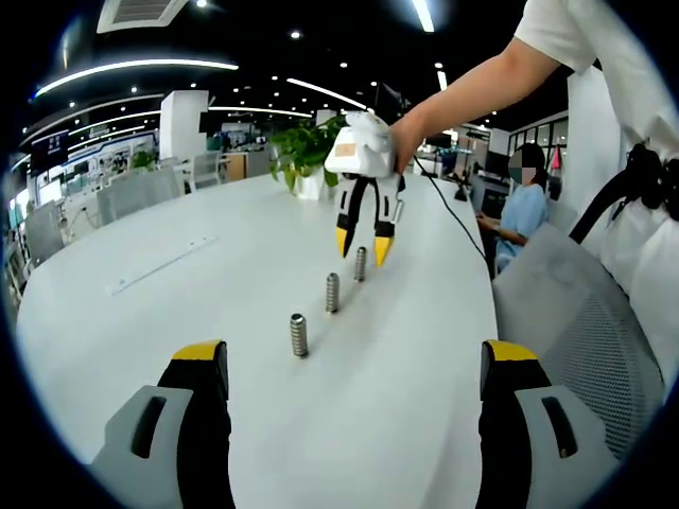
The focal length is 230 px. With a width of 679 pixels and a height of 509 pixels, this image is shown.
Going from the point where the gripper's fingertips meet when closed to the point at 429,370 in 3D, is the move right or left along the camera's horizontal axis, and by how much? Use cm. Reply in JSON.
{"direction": "right", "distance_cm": 8.4}

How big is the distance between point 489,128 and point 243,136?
7.07m

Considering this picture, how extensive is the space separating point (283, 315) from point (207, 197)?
2.494 ft

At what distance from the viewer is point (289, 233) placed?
0.50 metres

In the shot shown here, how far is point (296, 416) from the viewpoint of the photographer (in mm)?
157

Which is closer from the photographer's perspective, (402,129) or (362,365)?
(362,365)

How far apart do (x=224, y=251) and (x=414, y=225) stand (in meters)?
0.49

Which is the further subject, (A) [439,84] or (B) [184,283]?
(A) [439,84]

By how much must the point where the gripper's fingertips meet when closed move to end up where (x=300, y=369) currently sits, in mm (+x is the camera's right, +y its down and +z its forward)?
(-54, 66, 90)

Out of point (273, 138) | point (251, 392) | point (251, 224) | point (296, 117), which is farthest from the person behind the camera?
point (296, 117)

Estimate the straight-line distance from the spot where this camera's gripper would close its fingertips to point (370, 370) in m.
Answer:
0.12

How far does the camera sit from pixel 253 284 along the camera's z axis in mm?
325

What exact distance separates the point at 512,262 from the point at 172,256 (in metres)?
0.68

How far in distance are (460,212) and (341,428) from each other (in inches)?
34.29

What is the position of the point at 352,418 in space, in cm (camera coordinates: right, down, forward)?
(0.2, 15.2, 16.1)

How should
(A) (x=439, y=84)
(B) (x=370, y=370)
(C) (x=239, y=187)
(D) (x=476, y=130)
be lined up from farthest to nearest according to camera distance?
(D) (x=476, y=130) → (A) (x=439, y=84) → (C) (x=239, y=187) → (B) (x=370, y=370)

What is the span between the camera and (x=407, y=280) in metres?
0.37

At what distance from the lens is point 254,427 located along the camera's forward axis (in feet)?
0.45

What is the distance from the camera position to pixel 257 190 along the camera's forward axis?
87.3 cm

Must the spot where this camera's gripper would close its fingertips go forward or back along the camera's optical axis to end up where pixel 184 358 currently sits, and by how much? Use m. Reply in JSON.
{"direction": "back", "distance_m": 0.048}

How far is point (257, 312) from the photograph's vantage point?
0.897 feet

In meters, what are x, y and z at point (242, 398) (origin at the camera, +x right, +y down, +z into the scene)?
(-0.102, 0.142, 0.162)

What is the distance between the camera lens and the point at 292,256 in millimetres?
413

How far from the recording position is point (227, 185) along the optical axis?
98.1cm

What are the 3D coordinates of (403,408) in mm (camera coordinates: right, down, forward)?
(51, 152, 171)

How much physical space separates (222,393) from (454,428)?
0.666 feet

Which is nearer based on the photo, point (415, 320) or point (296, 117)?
point (415, 320)
